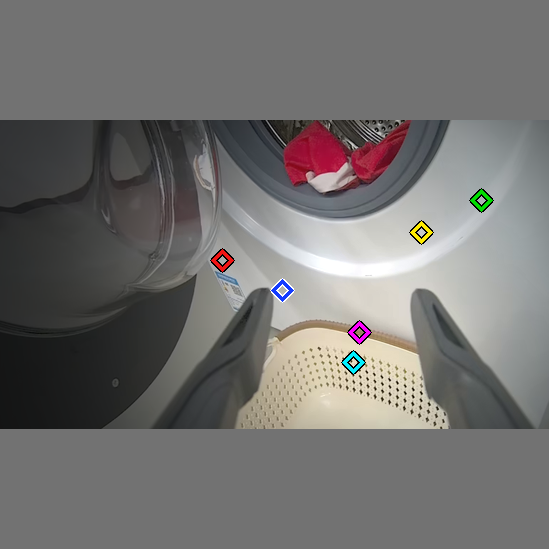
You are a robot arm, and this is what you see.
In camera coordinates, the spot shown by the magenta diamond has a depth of 50.4 cm.
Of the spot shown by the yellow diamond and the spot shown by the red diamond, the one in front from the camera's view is the spot shown by the yellow diamond.
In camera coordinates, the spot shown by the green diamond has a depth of 28.9 cm.
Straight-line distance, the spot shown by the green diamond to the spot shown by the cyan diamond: 32.7 cm.
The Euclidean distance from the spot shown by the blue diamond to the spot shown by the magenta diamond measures 16.0 cm.
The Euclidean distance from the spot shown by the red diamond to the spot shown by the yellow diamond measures 40.3 cm.
